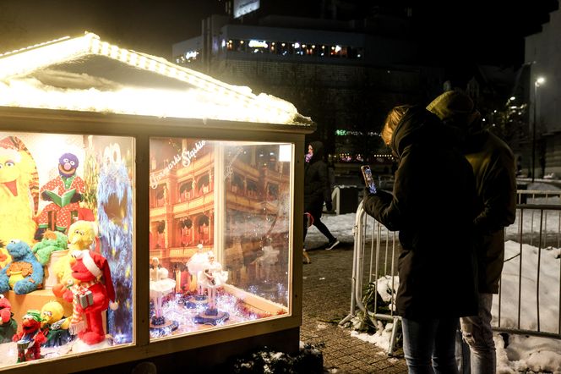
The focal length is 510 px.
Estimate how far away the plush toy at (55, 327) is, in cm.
396.1
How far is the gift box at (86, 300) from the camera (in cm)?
398.2
